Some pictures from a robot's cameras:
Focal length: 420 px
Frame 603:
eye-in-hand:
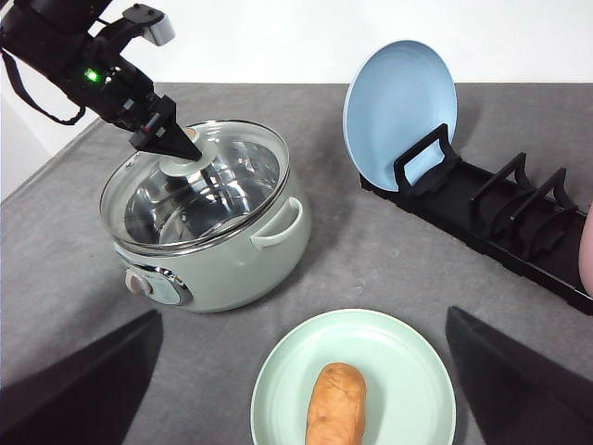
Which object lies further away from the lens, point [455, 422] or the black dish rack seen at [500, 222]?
black dish rack seen at [500, 222]
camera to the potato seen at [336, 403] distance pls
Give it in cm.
38.4
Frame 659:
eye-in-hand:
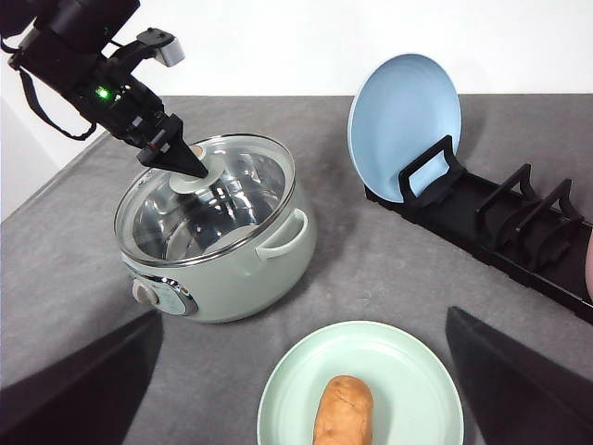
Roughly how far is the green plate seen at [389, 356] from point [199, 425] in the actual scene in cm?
22.2
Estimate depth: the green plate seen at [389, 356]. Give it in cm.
45.9
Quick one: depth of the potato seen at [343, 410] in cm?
38.6
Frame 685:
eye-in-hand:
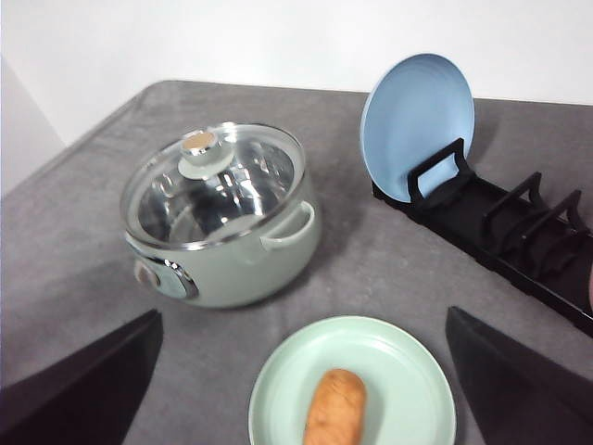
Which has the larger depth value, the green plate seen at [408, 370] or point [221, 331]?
point [221, 331]
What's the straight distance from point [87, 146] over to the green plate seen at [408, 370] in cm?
83.4
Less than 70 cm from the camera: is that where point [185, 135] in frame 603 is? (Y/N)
Y
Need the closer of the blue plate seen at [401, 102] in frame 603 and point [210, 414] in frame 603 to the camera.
point [210, 414] in frame 603
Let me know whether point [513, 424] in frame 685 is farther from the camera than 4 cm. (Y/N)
Y
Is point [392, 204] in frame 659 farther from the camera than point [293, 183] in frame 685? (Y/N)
Y
